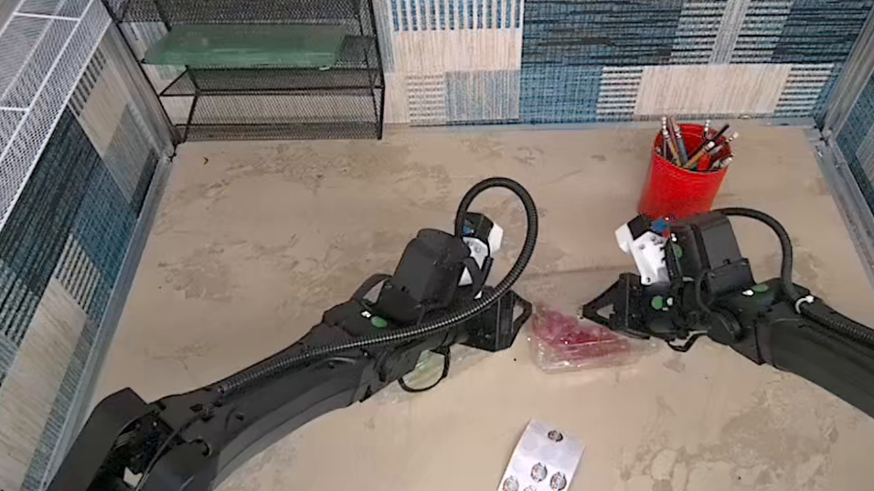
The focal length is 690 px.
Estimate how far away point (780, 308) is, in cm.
63.7
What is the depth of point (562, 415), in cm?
90.4
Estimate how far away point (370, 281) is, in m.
0.68
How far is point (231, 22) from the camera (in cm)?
109.3
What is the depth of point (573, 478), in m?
0.84
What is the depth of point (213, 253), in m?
1.08
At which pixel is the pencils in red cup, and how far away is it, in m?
(714, 152), 0.985 m
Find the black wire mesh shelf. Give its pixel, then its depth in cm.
(264, 39), 100.8 cm
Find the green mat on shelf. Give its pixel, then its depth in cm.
(191, 46), 99.3 cm
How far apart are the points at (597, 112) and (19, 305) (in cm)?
93.4
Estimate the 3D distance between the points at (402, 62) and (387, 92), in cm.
6.0
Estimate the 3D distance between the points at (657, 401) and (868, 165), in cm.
59.2
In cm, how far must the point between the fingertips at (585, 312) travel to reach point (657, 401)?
16.2
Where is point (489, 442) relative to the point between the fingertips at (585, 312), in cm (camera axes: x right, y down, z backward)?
-12.3, 16.4, 0.5
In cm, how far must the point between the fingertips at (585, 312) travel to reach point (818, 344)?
34.0
